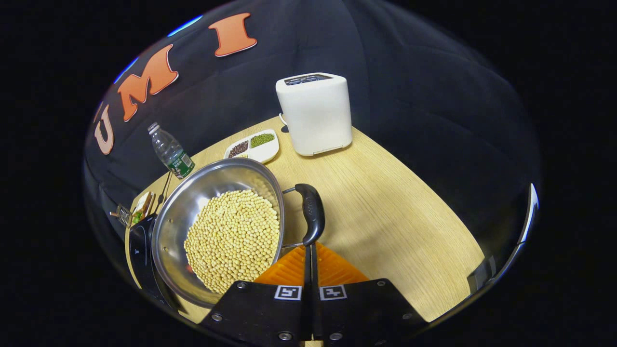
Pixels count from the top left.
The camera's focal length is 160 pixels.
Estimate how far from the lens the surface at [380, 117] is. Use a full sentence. The camera sees the surface at [380, 117] at a depth of 56.4 cm.
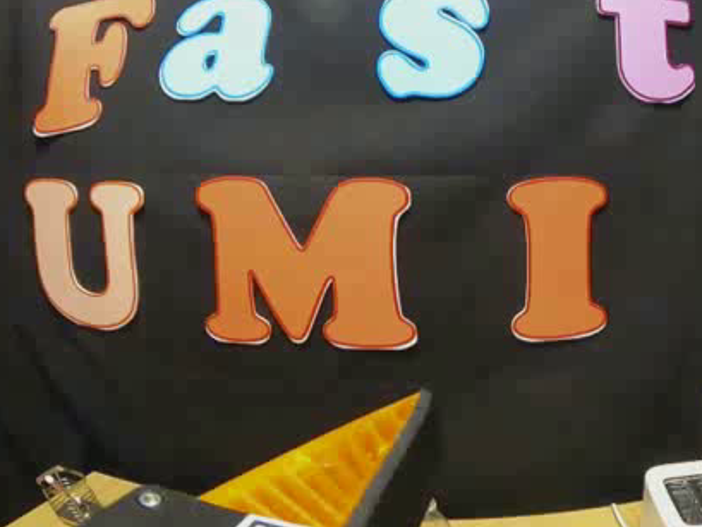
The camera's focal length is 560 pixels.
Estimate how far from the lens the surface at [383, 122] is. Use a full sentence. The camera sees the surface at [383, 122] at a depth of 78.7 cm.
